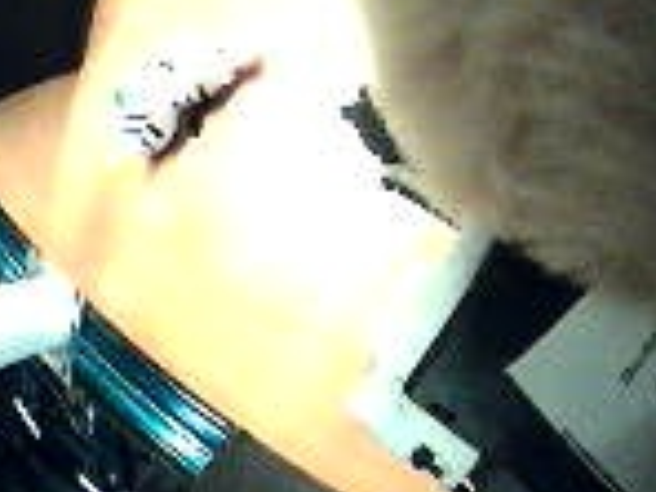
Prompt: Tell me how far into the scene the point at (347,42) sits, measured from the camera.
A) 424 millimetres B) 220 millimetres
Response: B)

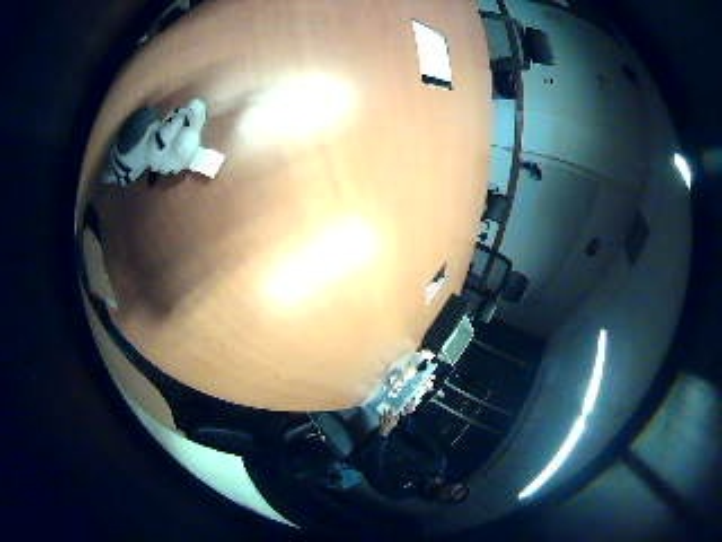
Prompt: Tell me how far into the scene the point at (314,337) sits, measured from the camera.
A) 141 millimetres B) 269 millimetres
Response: B)

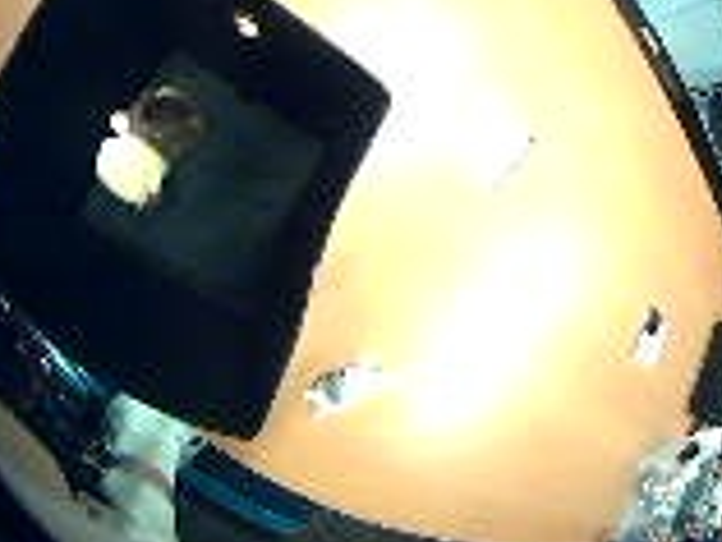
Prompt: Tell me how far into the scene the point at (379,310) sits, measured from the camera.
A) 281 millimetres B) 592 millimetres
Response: B)

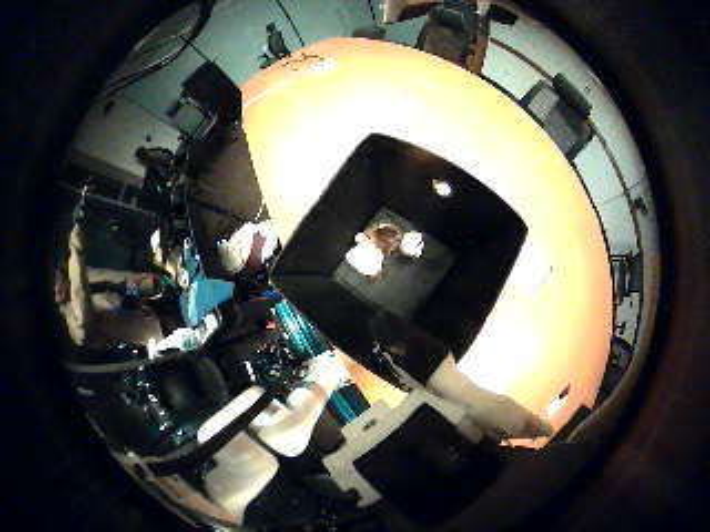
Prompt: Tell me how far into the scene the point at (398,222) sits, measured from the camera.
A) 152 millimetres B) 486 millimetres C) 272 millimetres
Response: B)

